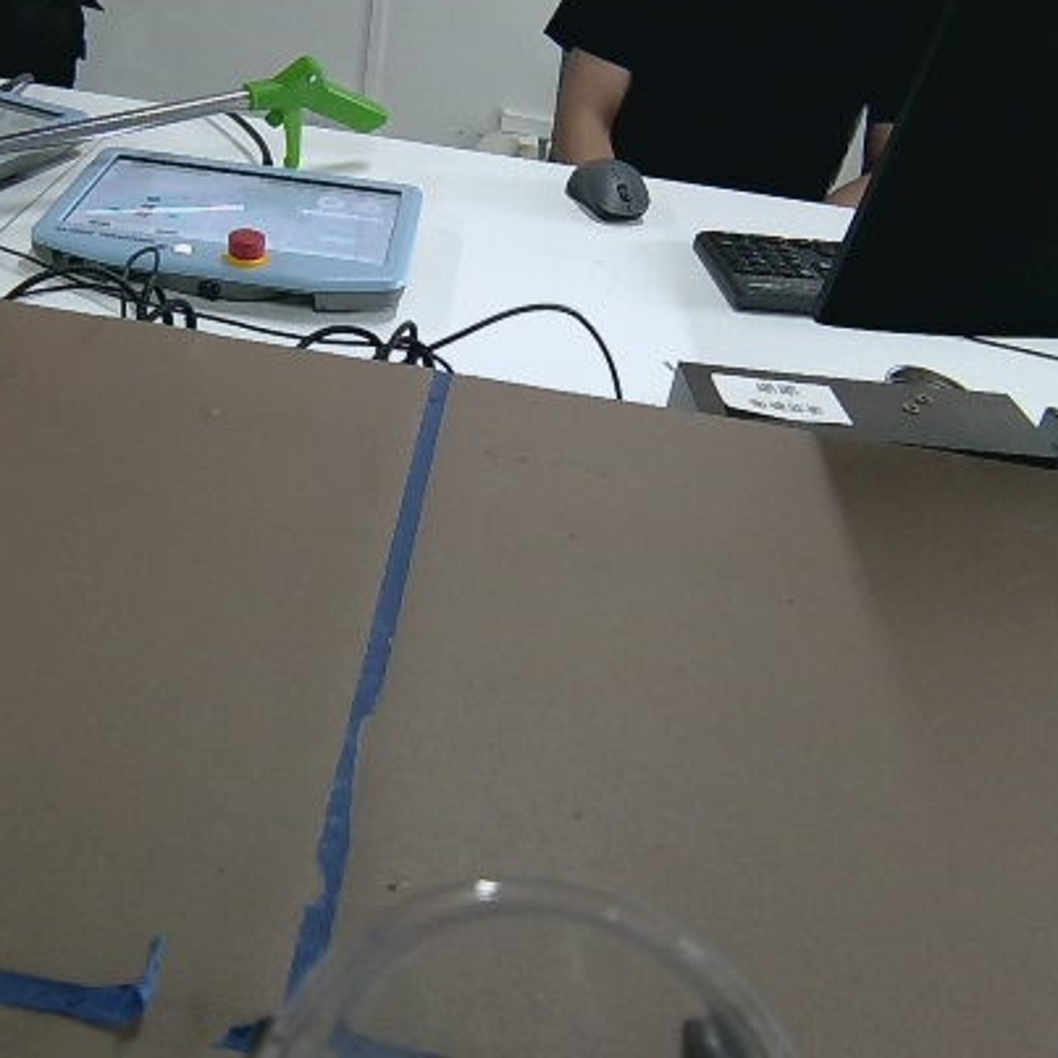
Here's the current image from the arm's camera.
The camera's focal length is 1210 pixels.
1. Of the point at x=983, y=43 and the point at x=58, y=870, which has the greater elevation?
point at x=983, y=43
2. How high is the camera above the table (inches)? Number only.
13.2
